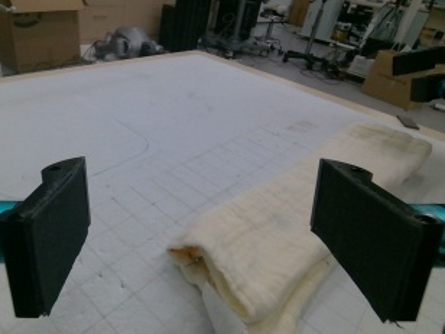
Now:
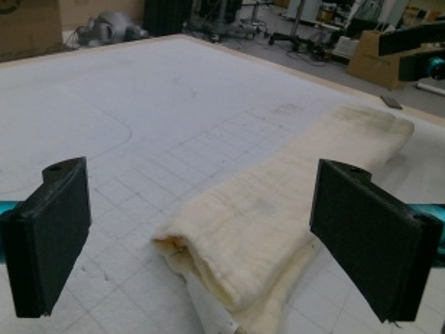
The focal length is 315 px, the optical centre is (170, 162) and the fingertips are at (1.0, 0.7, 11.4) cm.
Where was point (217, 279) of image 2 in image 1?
[232, 290]
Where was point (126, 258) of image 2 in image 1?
[142, 266]
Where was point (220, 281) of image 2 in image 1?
[235, 292]
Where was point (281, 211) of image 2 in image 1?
[295, 227]
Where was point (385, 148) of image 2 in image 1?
[401, 167]
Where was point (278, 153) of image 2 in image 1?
[292, 169]
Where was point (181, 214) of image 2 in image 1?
[197, 225]
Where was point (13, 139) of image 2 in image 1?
[35, 147]
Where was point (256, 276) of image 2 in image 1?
[271, 290]
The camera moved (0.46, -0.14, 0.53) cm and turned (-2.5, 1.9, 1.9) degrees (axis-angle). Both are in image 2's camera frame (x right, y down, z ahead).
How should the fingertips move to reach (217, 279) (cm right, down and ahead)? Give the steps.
In image 1: (232, 290)
Lens distortion: small
Corrected for the turn = (232, 290) rotated by (2.5, -1.9, -1.9) degrees = (224, 272)
Disparity in x = 224 − 217 = 7 px, too small to triangulate
Depth by eye ≈ 15.3 cm
Right of the camera = (x − centre x) × depth / focal length = (217 − 170) × 15.3 / 315 = 2.3 cm
Down from the camera = (y − centre y) × depth / focal length = (279 − 162) × 15.3 / 315 = 5.7 cm
Offset = (right, down, depth) − fingertips = (2.3, 5.7, 15.3) − (1.0, 0.7, 11.4) = (1.3, 5.0, 3.9) cm
Between the fingers? no
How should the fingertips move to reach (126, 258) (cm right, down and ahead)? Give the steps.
In image 1: (142, 266)
Lens distortion: small
Corrected for the turn = (142, 266) rotated by (2.5, -1.9, -1.9) degrees = (135, 252)
Disparity in x = 135 − 126 = 9 px, too small to triangulate
Depth by eye ≈ 18.5 cm
Right of the camera = (x − centre x) × depth / focal length = (126 − 170) × 18.5 / 315 = -2.6 cm
Down from the camera = (y − centre y) × depth / focal length = (258 − 162) × 18.5 / 315 = 5.6 cm
Offset = (right, down, depth) − fingertips = (-2.6, 5.6, 18.5) − (1.0, 0.7, 11.4) = (-3.6, 4.9, 7.1) cm
Between the fingers? no
